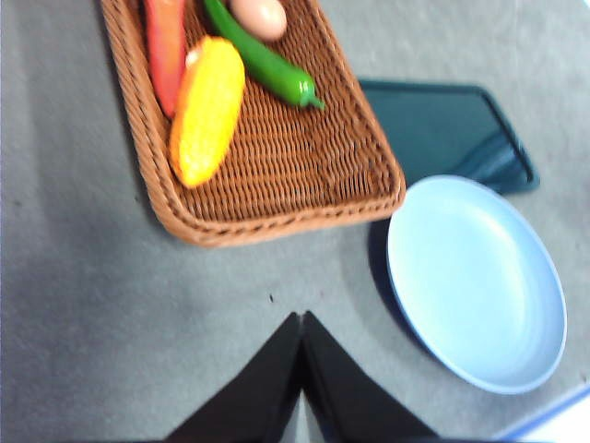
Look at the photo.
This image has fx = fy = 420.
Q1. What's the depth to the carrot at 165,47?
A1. Maybe 33.1 centimeters.

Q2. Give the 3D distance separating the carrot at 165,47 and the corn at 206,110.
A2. My estimate is 7.5 centimeters.

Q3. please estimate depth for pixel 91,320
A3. Depth: 26.6 centimeters.

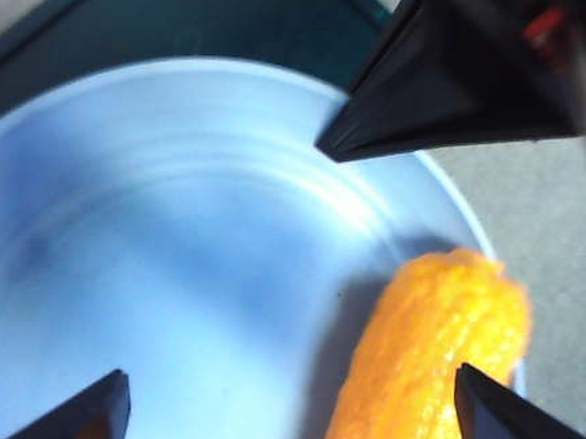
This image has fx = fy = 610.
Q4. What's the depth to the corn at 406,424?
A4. Maybe 20.1 centimeters.

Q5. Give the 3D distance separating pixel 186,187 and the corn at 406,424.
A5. My estimate is 11.7 centimeters.

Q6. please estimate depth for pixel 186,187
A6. Depth: 23.4 centimeters.

